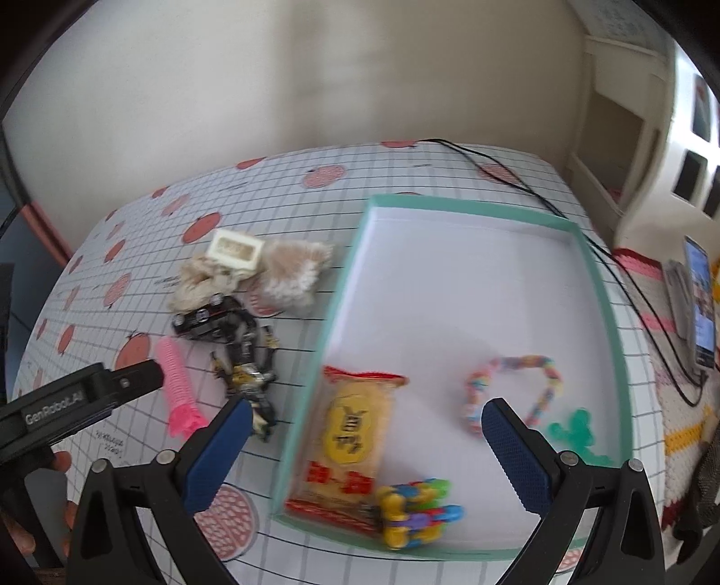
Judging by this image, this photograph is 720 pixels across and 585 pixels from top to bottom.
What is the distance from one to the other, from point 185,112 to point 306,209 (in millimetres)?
490

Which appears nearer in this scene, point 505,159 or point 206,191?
point 505,159

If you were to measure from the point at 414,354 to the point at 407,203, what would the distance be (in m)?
0.162

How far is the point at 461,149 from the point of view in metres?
0.370

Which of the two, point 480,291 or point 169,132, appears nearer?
point 480,291

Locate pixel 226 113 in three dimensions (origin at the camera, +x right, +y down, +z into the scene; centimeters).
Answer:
(-30.2, -44.5, 42.5)

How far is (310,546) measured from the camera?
0.133m

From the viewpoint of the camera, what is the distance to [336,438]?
0.149 meters

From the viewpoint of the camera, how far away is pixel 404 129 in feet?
1.459

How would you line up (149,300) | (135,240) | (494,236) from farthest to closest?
(135,240) > (149,300) > (494,236)

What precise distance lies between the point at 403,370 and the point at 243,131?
0.601 m

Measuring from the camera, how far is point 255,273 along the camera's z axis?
0.254m

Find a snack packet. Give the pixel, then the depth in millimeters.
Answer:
(351, 437), 148 millimeters

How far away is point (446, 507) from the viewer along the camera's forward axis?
0.115 meters

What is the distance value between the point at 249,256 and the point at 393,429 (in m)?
0.201

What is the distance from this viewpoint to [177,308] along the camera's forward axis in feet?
0.721

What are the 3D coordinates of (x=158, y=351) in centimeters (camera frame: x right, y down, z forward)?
(-19.2, 3.1, 20.5)

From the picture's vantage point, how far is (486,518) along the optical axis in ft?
0.424
